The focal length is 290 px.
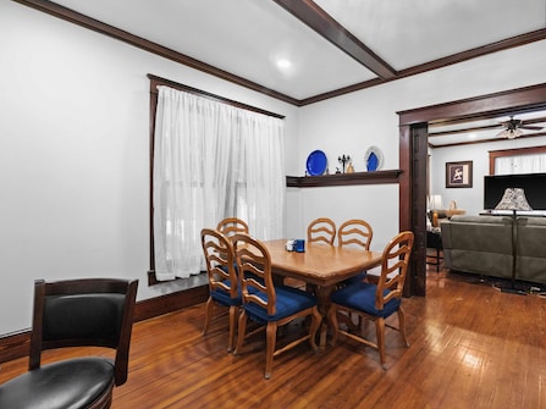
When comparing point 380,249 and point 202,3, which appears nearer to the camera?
point 202,3

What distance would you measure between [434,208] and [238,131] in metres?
5.66

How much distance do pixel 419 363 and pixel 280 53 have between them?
121 inches

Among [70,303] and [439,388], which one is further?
[439,388]

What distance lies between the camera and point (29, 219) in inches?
102

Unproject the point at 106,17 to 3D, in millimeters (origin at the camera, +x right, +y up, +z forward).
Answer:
(-1391, 1617, 2669)

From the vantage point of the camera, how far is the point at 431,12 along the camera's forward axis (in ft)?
7.04

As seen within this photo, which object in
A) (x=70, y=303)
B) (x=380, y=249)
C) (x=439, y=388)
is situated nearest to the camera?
(x=70, y=303)

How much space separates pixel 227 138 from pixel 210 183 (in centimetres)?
60

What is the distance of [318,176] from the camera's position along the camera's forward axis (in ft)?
14.0

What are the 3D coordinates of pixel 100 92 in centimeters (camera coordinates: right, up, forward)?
(-150, 102, 284)

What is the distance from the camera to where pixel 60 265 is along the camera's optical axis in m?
2.73

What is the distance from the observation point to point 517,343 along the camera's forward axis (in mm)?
2165

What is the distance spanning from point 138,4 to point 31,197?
1.72 meters

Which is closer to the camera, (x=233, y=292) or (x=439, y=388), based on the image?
(x=439, y=388)

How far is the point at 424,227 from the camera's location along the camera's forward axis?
129 inches

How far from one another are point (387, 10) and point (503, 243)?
3.25 metres

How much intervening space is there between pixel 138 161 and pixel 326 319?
7.50 feet

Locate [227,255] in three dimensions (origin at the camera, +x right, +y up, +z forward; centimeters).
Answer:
(-30, -36, 224)

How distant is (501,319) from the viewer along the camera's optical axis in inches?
102

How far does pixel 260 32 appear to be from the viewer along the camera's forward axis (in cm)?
269

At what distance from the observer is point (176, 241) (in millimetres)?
3228

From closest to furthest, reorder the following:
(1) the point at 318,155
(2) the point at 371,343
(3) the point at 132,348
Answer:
1. (2) the point at 371,343
2. (3) the point at 132,348
3. (1) the point at 318,155
